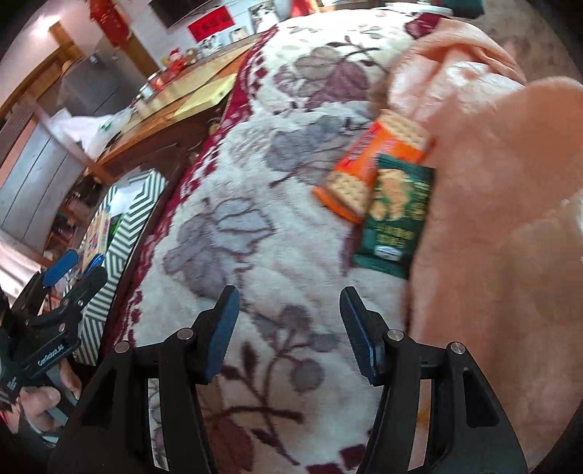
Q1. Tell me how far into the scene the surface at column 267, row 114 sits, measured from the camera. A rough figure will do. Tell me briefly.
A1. About 35 cm.

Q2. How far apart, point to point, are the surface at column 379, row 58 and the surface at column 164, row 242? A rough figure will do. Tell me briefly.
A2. Around 42 cm, point to point.

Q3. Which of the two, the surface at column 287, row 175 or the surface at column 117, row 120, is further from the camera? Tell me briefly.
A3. That's the surface at column 117, row 120.

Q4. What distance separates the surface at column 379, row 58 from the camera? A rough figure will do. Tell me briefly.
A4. Approximately 25 cm.

